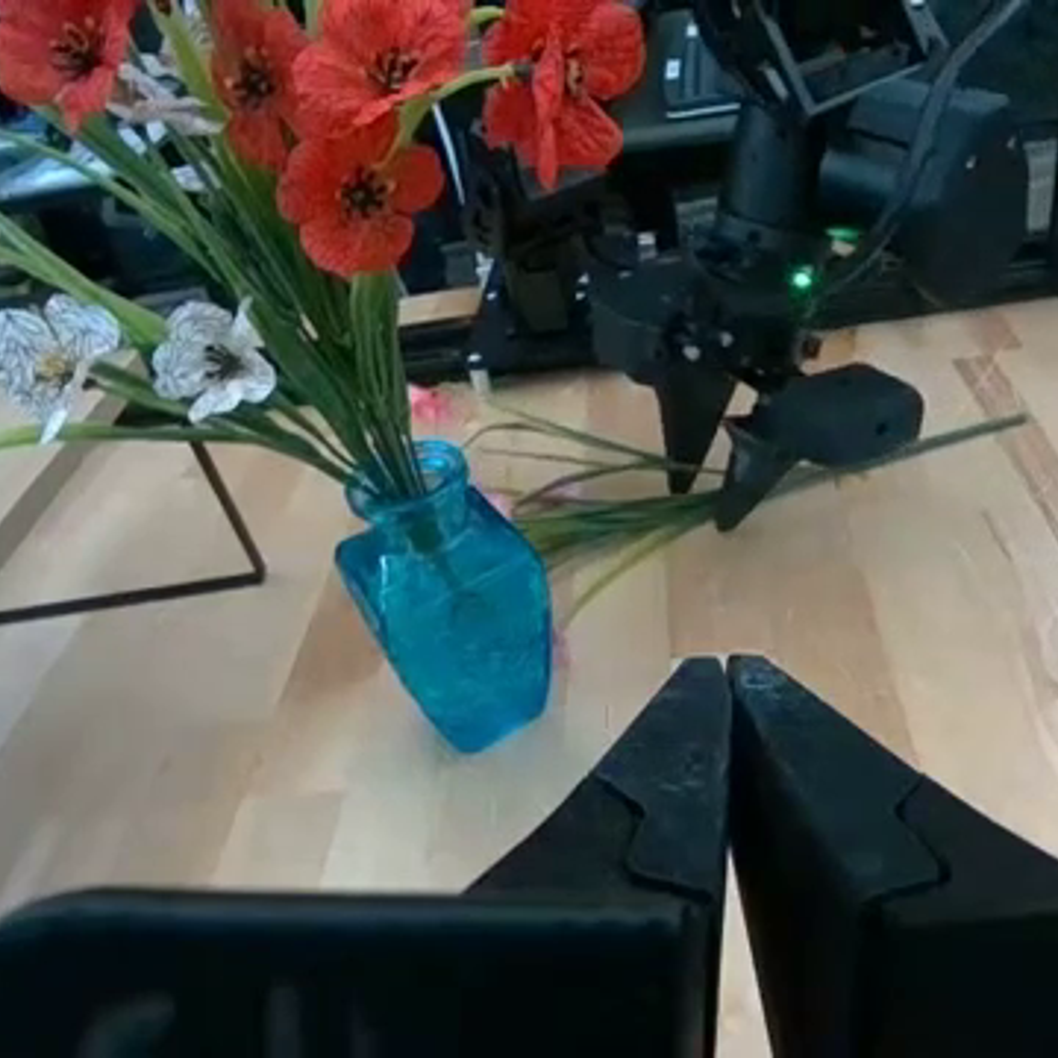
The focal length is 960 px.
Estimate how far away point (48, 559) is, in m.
0.599
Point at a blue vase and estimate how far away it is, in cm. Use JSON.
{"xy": [445, 574], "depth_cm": 35.6}
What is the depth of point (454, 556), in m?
0.358
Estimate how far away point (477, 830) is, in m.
0.380
